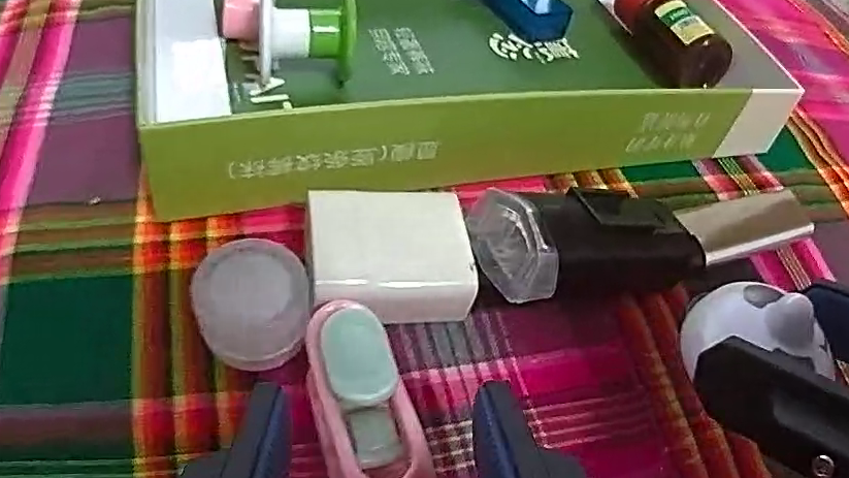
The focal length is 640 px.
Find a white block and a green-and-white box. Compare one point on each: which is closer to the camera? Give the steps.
White block: pixel (390, 253), depth ≈ 15.0 cm
Green-and-white box: pixel (431, 145), depth ≈ 17.4 cm
Comparison: 15.0 < 17.4
Answer: white block
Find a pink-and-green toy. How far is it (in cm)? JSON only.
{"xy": [292, 26], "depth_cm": 19.7}
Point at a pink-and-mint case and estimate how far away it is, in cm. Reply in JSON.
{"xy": [369, 423], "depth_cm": 12.2}
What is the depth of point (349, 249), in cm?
14.8
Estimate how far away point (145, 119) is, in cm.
14.8
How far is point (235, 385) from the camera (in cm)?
14.4
